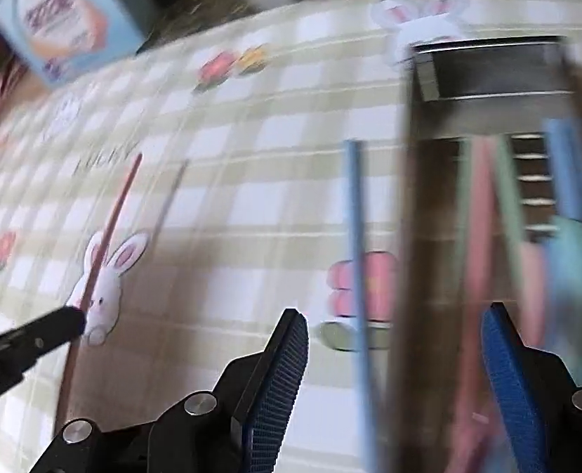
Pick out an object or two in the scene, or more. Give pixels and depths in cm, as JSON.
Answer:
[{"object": "blue chopstick", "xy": [359, 284], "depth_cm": 21.7}, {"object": "pink chopstick", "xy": [121, 200], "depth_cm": 33.8}]

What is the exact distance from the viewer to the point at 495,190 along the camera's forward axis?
0.21 meters

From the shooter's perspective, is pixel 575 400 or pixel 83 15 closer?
pixel 575 400

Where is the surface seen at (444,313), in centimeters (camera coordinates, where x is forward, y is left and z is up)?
(19.1, -7.0, -3.7)

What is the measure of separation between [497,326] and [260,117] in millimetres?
259

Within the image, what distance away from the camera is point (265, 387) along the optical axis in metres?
0.09

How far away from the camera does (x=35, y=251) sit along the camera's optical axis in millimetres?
368

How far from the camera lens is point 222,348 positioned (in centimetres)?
23.1

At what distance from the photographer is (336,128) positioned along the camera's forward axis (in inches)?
11.11

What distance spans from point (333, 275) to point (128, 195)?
201 mm

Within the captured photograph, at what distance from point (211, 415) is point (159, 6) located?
2.225 ft

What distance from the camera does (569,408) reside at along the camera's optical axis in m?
0.07

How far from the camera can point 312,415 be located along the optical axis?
0.19 m

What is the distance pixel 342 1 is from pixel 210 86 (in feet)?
0.46

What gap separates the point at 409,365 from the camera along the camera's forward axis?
18.6cm

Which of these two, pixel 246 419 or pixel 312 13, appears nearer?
pixel 246 419

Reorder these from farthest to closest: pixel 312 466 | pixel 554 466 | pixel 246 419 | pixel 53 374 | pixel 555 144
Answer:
pixel 53 374 → pixel 555 144 → pixel 312 466 → pixel 246 419 → pixel 554 466

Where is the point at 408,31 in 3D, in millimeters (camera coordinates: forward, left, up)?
(309, -87, 163)
